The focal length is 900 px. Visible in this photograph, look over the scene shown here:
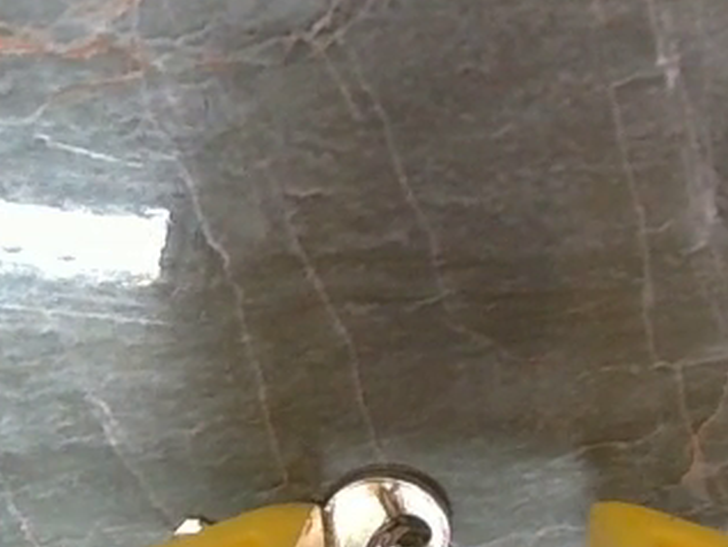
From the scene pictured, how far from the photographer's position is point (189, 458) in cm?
9.8

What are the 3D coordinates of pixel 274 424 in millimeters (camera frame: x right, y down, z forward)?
(-9, 15, 95)

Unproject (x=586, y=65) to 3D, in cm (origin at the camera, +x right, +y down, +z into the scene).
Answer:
(1.9, -1.8, 7.3)

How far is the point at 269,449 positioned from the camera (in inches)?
3.81

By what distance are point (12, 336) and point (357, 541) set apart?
42 mm

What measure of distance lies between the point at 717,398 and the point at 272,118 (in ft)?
0.170

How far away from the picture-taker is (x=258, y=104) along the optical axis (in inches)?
3.08

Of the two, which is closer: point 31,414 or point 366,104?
point 366,104

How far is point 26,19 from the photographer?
77 mm

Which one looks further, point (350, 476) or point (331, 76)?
point (350, 476)

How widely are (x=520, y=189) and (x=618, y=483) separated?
1.42 inches

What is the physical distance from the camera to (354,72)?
0.249ft

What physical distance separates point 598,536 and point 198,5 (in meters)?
0.059

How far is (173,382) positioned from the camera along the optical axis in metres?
0.094

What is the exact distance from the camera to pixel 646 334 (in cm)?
8.6

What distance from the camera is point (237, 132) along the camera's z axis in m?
0.080

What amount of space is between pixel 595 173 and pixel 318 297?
29mm

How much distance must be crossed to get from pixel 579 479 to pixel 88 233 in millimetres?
55

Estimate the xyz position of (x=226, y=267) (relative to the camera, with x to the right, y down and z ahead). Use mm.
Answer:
(-13, -1, 86)

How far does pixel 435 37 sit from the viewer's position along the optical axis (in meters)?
0.074

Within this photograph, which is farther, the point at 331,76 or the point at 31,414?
the point at 31,414
